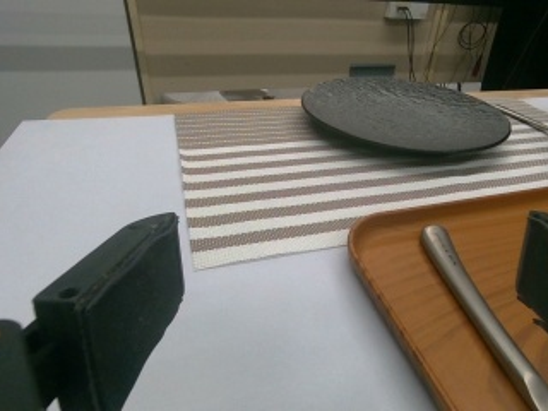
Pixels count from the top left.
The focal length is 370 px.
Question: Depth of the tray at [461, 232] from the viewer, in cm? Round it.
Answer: Its depth is about 23 cm.

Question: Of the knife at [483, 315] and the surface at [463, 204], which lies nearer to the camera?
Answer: Going with the knife at [483, 315].

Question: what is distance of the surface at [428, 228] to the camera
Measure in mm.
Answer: Approximately 220 mm.

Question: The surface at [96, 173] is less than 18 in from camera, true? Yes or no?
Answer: Yes

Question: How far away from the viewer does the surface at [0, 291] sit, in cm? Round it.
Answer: Around 19 cm.

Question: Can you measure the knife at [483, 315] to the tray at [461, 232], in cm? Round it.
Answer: About 8 cm.

